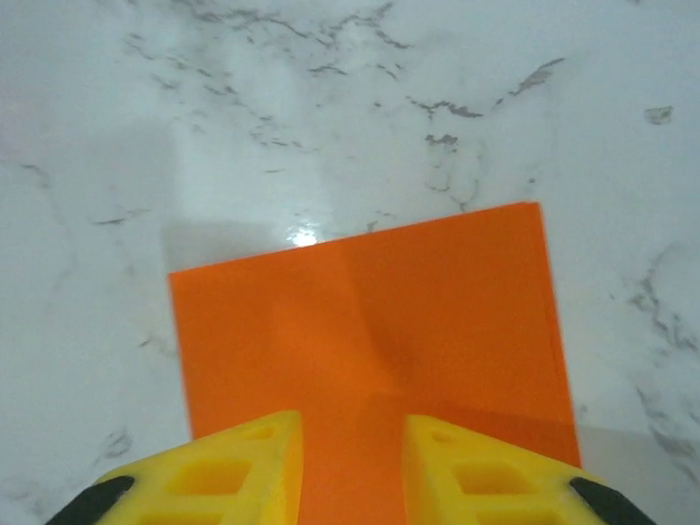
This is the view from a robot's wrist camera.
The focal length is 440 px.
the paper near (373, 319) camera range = 10.1 centimeters
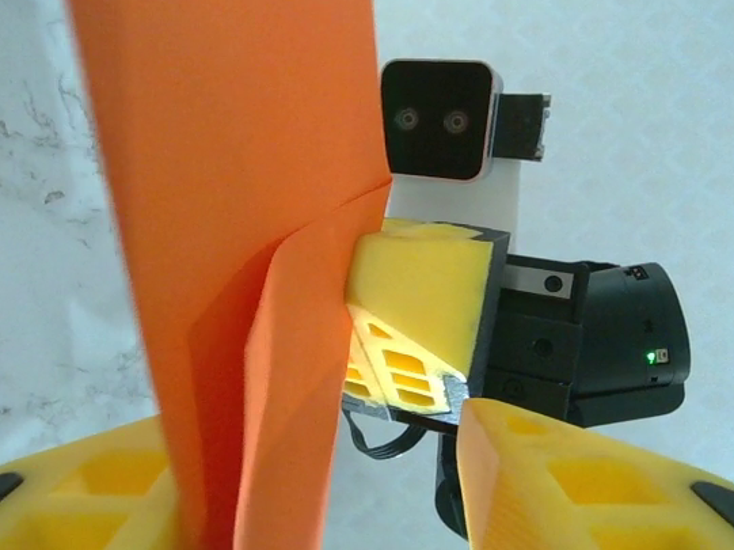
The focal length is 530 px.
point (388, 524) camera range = 73.3 centimeters
